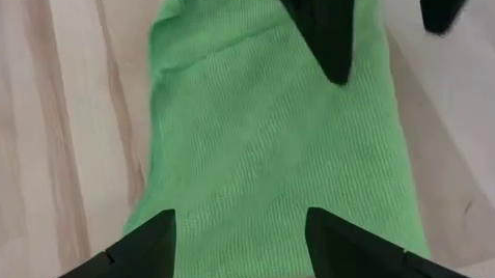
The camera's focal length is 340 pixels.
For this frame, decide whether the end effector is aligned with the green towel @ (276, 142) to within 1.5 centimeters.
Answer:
No
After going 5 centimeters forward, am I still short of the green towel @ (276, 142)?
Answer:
Yes
